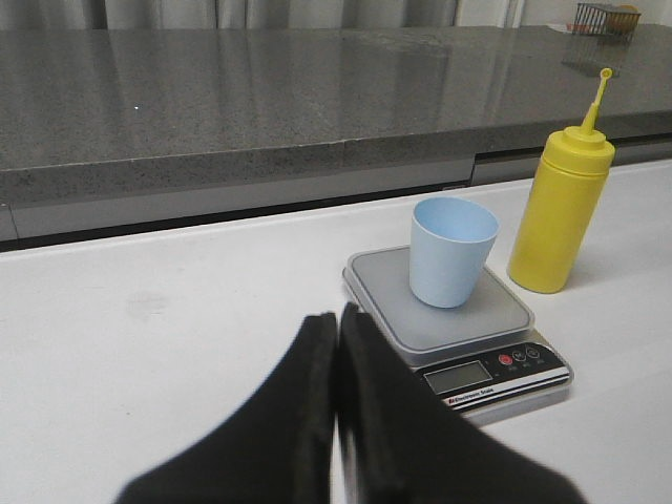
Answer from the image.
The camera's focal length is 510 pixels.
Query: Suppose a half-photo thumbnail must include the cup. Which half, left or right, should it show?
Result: right
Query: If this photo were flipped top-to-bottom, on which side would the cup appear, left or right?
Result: right
